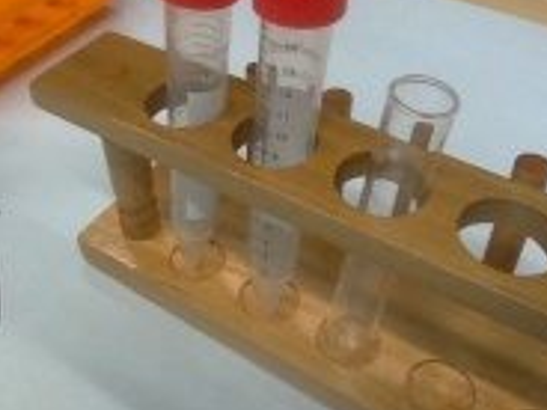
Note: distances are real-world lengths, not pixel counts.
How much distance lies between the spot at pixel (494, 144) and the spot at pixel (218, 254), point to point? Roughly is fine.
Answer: 14 cm
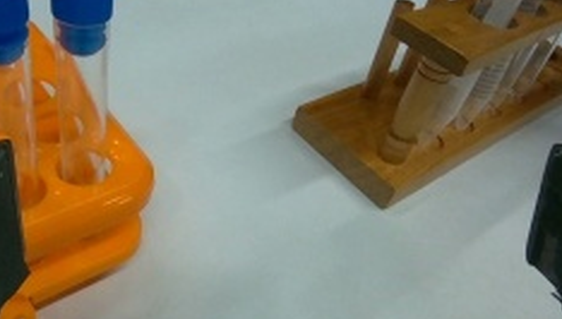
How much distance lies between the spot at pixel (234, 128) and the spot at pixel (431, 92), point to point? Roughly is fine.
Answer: 10 cm
